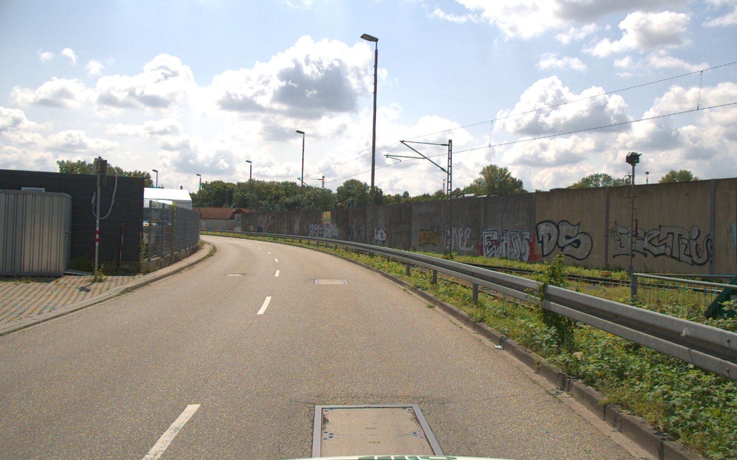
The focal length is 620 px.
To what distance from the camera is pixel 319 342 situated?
28.1 ft

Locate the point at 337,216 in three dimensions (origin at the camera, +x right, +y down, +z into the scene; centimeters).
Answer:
(-442, -115, 7512)

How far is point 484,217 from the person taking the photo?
4179 centimetres

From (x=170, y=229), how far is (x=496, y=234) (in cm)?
2270

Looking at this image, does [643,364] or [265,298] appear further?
[265,298]

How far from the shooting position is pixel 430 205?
164 ft

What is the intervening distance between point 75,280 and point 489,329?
1251 centimetres

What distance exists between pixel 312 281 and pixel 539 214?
20823 mm

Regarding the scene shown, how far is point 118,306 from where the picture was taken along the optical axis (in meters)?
12.6

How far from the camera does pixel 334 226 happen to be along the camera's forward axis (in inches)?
3010

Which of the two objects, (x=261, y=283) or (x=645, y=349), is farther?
(x=261, y=283)

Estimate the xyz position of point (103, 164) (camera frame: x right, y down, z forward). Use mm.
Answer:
(-8785, -1905, 20090)

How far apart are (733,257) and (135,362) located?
24.3 metres

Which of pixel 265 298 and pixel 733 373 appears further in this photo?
pixel 265 298

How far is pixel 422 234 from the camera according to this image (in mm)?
51434

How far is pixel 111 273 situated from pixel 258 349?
41.3 ft

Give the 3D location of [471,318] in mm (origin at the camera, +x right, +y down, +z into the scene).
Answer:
(1567, 1412, 9970)

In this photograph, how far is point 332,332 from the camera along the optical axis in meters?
9.53

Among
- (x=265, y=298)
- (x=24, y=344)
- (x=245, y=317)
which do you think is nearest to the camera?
(x=24, y=344)

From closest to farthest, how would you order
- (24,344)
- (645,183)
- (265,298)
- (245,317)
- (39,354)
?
1. (39,354)
2. (24,344)
3. (245,317)
4. (265,298)
5. (645,183)

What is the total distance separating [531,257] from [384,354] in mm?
30371

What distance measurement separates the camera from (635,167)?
2585 centimetres

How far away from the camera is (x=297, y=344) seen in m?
8.40
